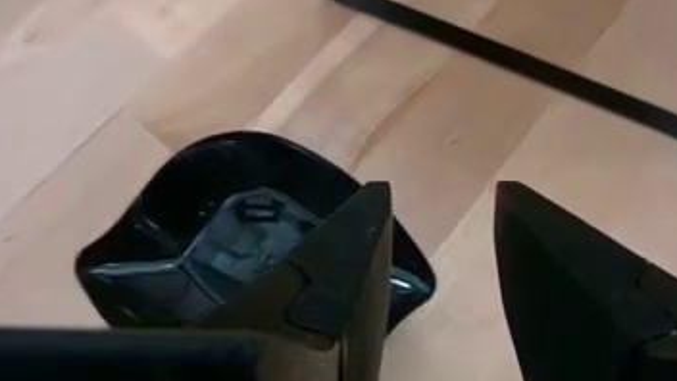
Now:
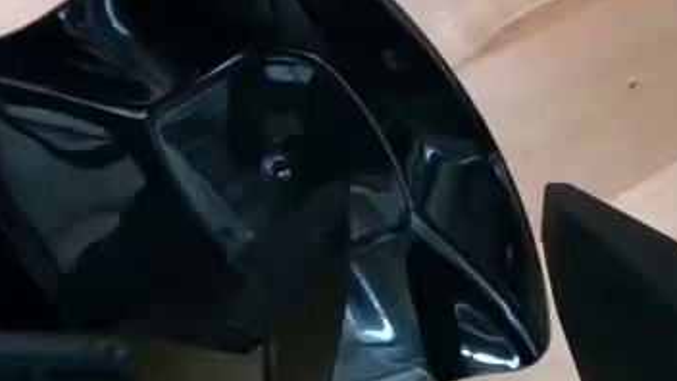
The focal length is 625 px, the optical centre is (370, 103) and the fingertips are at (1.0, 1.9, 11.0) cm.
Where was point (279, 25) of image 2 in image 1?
[244, 182]
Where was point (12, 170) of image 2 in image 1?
[127, 316]
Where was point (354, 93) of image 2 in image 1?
[298, 203]
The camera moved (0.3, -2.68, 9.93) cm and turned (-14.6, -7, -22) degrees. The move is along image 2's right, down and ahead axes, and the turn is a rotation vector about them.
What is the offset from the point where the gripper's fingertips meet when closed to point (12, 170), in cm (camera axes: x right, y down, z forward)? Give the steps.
Same point in image 1: (127, 316)
Lens distortion: small
Corrected for the turn = (127, 316) rotated by (14.6, 7, 22) degrees = (189, 64)
Disparity in x = 189 - 12 = 177 px
Pixels from centre = 189 - 370 = -181 px
Depth = (focal length * move right - pixels from centre * move ahead) / disparity = (625 * 0.3 - (-181) * 9.93) / 177 = (187.5 - (-1797.33)) / 177 = 1984.83 / 177 = 11.2 cm
Right of the camera = (x - centre x) * depth / focal length = (12 - 370) * 11.2 / 625 = -6.4 cm
Down from the camera = (y - centre y) * depth / focal length = (170 - 103) * 11.2 / 625 = 1.2 cm
From the fingertips = (right, down, depth) - fingertips = (-6.4, 1.2, 11.2) - (1.0, 1.9, 11.0) = (-7.4, -0.7, 0.2) cm
Between the fingers? no
